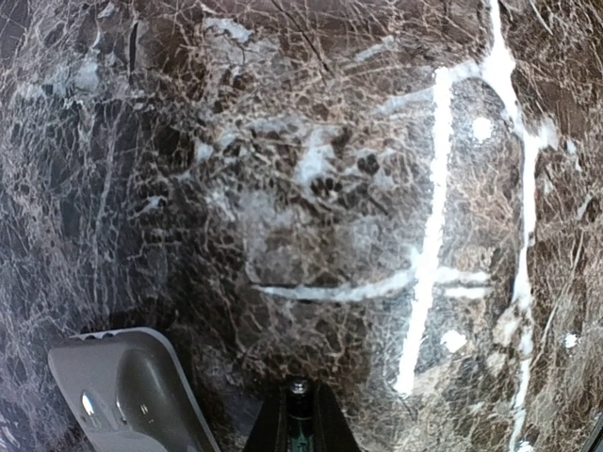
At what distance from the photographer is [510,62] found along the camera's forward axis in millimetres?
78

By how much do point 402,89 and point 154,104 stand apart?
7.2cm

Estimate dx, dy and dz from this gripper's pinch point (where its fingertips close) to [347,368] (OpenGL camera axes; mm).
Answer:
(14, 10, -1)

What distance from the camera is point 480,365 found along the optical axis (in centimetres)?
9.2

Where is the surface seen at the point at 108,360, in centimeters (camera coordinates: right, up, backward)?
(-5.3, -3.8, -7.7)

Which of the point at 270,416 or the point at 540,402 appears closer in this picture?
the point at 270,416

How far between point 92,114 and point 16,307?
86mm

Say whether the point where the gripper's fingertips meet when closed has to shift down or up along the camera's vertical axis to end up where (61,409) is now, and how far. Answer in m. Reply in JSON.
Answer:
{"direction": "down", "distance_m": 0.027}

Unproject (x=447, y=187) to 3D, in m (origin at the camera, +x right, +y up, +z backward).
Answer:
(0.044, 0.011, -0.085)

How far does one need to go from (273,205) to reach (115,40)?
0.08 m

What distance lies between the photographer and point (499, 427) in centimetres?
9.6

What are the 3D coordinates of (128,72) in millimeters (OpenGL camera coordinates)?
(-51, 48, -83)

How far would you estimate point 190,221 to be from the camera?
8.9cm

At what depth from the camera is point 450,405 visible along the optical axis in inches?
3.73

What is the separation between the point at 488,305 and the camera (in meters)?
0.09

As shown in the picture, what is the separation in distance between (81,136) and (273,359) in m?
0.09

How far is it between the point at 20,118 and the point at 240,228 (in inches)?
3.82

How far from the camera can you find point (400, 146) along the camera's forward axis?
0.08 metres

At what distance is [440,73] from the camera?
0.264 ft

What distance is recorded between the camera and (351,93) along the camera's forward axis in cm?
8.2

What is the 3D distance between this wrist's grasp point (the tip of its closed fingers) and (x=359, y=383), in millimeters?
19

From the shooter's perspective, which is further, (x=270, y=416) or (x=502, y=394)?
(x=502, y=394)

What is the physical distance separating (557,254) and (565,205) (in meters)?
0.02

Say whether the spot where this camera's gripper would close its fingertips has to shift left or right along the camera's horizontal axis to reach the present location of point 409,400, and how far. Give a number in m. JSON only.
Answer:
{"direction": "right", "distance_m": 0.037}
